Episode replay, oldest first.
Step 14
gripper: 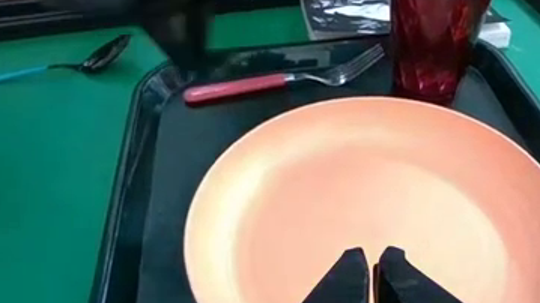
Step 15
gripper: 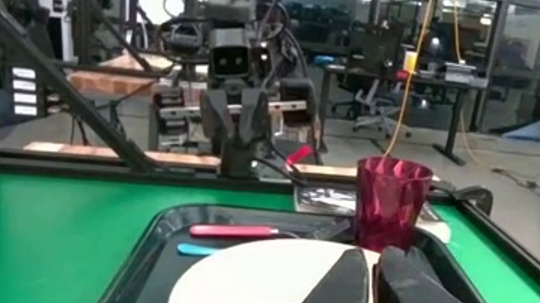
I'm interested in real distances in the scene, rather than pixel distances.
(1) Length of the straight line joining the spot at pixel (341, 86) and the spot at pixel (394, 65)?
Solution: about 72 centimeters
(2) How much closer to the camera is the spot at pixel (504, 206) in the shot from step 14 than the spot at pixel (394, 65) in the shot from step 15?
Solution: 348 centimeters
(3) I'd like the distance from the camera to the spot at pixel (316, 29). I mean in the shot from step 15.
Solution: about 437 centimeters
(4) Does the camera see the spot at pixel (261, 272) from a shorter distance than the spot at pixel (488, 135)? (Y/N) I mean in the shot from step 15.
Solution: Y
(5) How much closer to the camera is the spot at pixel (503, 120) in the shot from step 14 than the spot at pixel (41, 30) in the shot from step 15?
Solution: 178 centimeters
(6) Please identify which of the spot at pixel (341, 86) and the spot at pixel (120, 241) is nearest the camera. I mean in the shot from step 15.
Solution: the spot at pixel (120, 241)
